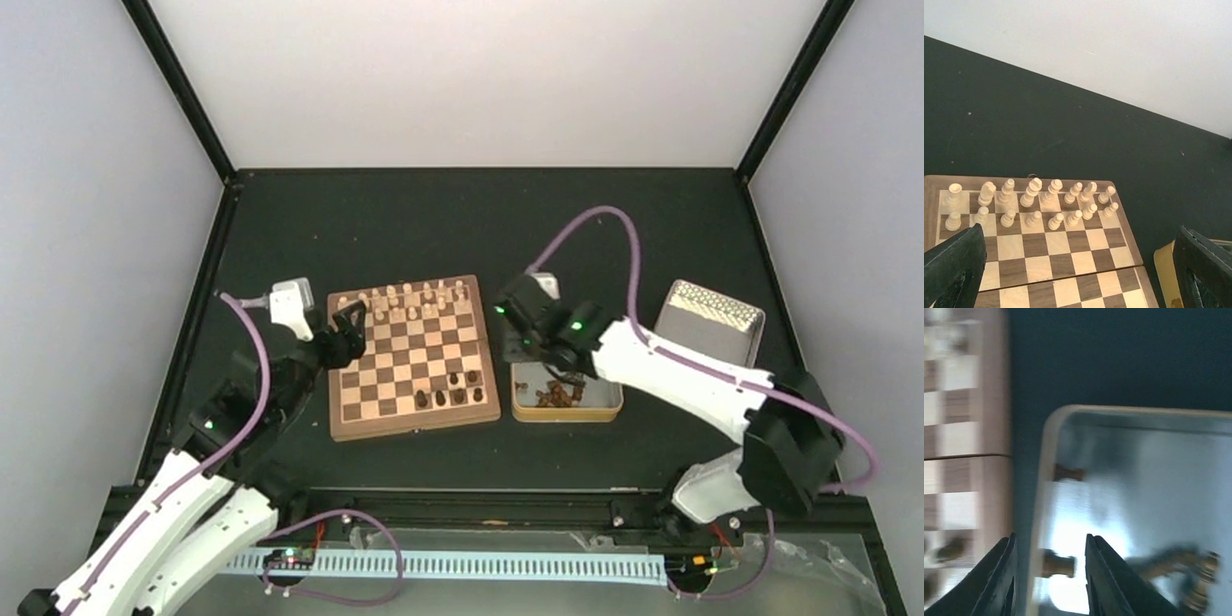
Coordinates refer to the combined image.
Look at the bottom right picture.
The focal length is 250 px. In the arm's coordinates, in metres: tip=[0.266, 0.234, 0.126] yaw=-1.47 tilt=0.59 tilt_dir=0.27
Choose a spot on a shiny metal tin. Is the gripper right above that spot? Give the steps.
Shiny metal tin: at (1150, 475)
Where the gripper would land: (1066, 520)
Offset right in the image ≈ 0.070 m
Offset up in the image ≈ 0.036 m
Image right, in the arm's axes = (cos(yaw), sin(yaw)) = (cos(-1.47), sin(-1.47)) = (0.101, -0.995)
Image up, in the arm's axes = (-sin(yaw), cos(yaw)) = (0.995, 0.101)
Move = offset right × image right + offset up × image up = 0.070 × (0.101, -0.995) + 0.036 × (0.995, 0.101) = (0.043, -0.066) m
Target = tip + move = (0.266, 0.234) + (0.043, -0.066) = (0.309, 0.168) m
Distance to move = √(0.043² + (-0.066)²) = 0.079 m
Lined up (within 0.02 m)? 0.079 ≥ 0.02, so no
